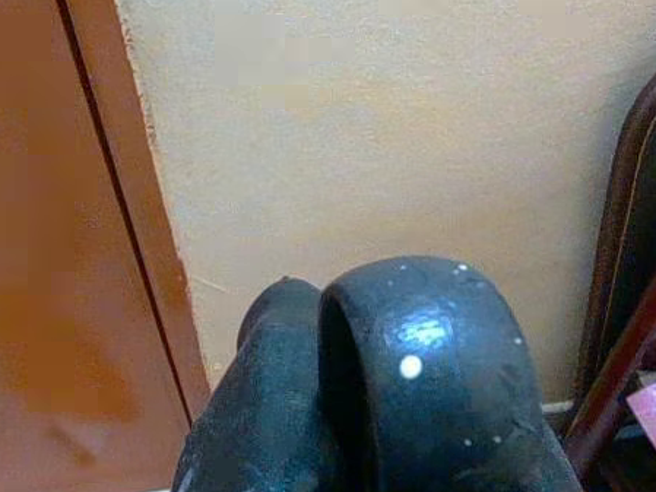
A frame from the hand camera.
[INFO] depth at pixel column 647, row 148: 53.1 centimeters
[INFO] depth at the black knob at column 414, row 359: 5.7 centimeters
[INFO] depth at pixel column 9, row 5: 42.1 centimeters
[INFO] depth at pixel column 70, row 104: 47.4 centimeters
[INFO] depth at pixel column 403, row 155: 55.4 centimeters
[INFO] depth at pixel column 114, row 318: 63.9 centimeters
